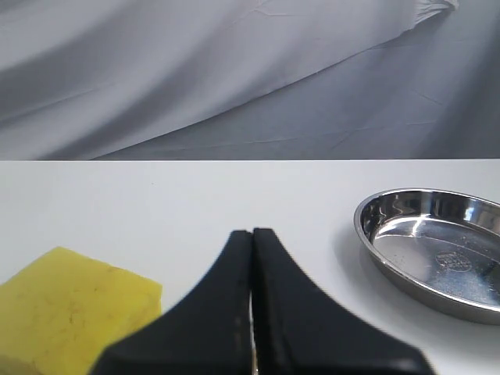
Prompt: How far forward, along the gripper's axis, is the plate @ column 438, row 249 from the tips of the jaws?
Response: 28.6 centimeters

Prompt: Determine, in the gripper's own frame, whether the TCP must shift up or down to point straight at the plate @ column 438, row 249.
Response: down

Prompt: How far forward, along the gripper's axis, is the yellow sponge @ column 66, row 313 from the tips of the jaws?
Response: 12.6 centimeters

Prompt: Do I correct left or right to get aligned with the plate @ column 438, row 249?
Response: right

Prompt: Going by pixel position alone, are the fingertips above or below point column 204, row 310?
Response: above

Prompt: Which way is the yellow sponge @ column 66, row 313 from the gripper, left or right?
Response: left

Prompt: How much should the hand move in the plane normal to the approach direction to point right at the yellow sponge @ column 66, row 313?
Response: left 13.4 centimeters and down 12.4 centimeters

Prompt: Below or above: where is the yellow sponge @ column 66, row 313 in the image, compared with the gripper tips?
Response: below

